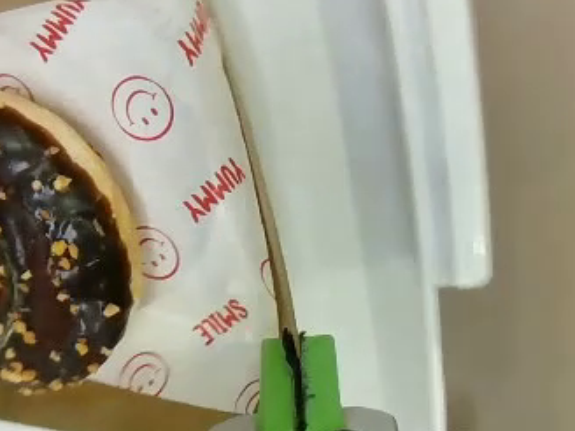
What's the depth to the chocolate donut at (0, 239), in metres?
0.158 metres
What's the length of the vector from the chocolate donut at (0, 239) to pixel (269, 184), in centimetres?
7.5 centimetres
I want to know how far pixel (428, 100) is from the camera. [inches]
6.1 inches
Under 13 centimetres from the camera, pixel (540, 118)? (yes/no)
no
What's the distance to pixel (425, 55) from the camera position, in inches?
5.8 inches
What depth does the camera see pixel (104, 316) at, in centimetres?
16.9 centimetres
